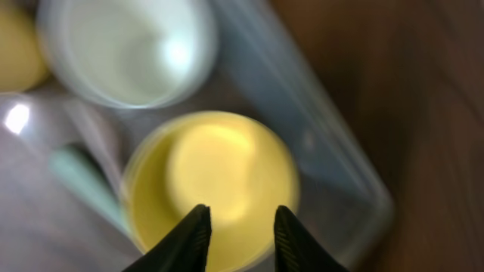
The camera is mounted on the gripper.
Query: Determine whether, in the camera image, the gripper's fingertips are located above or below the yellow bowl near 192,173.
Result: below
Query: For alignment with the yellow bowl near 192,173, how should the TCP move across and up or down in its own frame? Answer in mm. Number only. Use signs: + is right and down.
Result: -42, 47
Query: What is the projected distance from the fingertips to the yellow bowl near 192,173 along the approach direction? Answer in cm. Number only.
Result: 10.7
